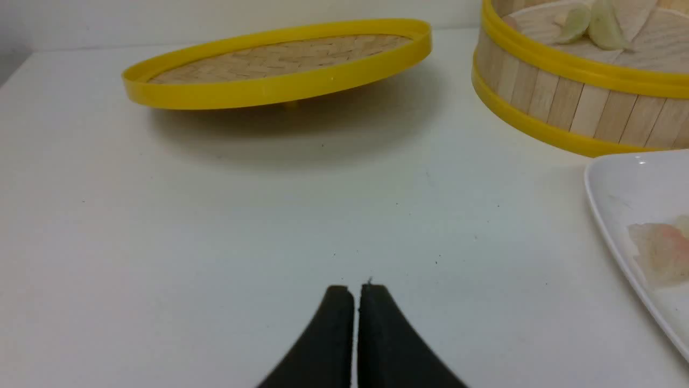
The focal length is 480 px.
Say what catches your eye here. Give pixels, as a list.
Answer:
- small yellow support (290,104)

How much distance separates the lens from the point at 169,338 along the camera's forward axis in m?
0.257

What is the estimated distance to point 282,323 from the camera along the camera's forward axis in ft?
0.863

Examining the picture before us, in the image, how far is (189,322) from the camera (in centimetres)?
26.4

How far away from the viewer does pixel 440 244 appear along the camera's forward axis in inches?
12.03

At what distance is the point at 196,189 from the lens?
349 mm

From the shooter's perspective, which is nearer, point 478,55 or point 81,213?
point 81,213

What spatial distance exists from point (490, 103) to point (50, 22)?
1.495 feet

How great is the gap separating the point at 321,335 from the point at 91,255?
0.861ft

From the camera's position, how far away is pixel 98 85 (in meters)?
0.469

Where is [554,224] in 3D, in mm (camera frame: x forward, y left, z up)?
(318, -135, -16)

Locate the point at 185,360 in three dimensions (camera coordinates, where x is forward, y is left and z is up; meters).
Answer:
(0.247, 0.081, -0.081)

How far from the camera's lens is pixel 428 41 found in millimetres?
363

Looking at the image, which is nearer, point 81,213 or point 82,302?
point 82,302

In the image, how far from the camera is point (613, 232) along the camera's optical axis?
0.987 ft

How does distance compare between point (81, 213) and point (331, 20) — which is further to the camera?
point (331, 20)

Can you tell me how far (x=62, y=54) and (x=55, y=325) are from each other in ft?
1.219

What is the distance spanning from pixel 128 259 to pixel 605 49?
16.90 inches
